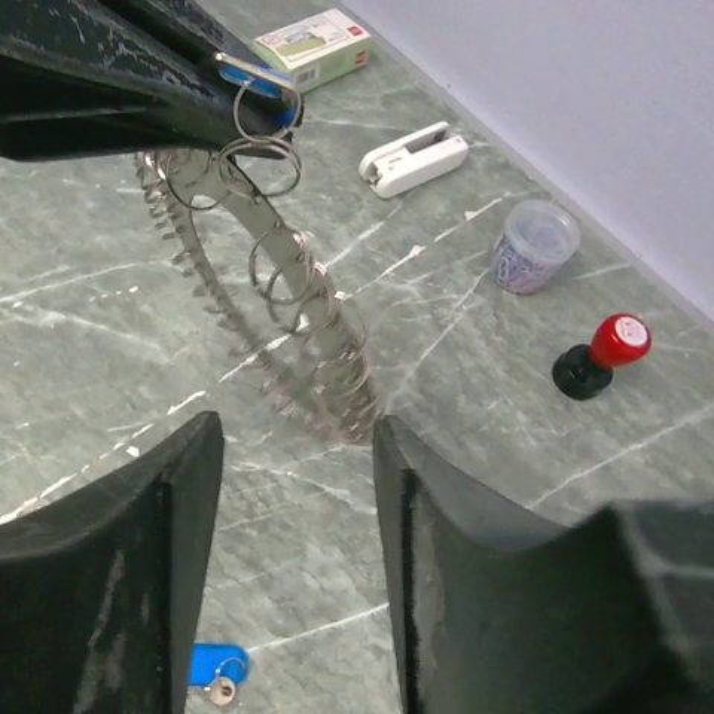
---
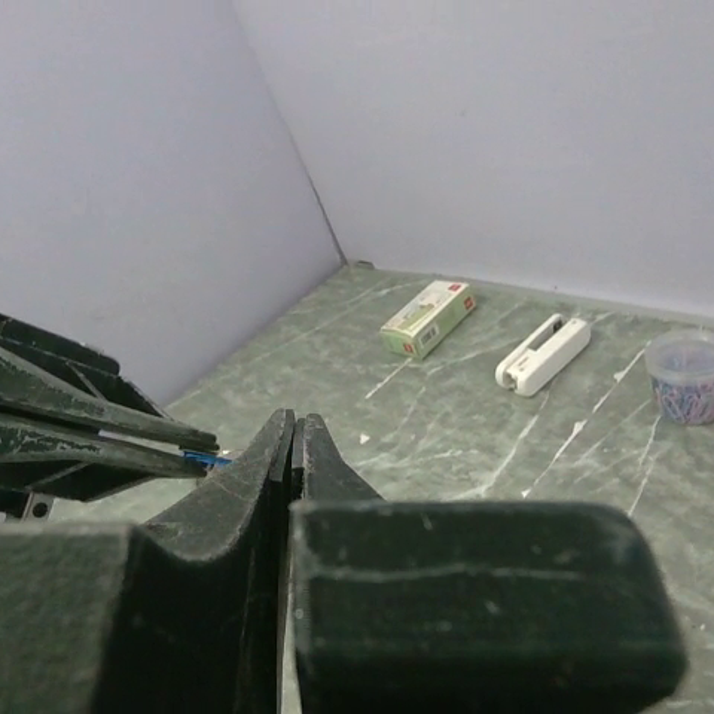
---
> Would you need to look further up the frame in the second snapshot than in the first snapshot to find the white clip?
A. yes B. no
B.
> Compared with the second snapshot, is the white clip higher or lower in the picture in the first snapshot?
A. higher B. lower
A.
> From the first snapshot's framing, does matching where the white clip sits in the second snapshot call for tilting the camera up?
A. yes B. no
A.
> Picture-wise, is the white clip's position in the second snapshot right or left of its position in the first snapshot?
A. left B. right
B.
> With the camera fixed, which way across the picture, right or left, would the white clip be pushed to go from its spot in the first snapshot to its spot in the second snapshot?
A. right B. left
A.
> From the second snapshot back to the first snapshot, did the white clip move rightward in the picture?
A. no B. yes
A.
